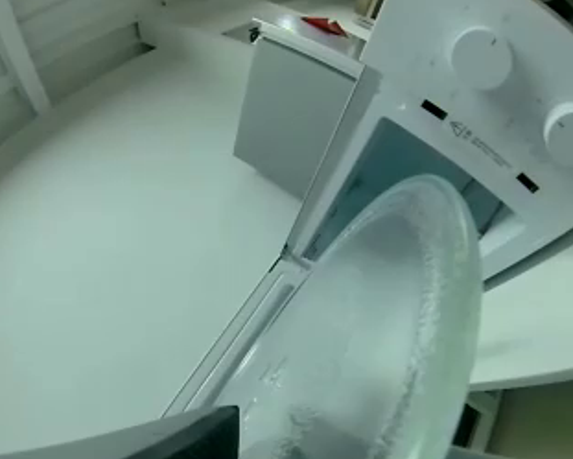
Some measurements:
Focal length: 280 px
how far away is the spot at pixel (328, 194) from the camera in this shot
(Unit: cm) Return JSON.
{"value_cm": 34.8}
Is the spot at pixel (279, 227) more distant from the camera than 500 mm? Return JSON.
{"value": true}
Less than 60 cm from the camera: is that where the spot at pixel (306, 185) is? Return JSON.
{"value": false}
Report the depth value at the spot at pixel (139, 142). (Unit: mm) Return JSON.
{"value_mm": 1241}
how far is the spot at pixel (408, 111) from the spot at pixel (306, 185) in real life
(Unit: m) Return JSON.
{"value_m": 0.849}
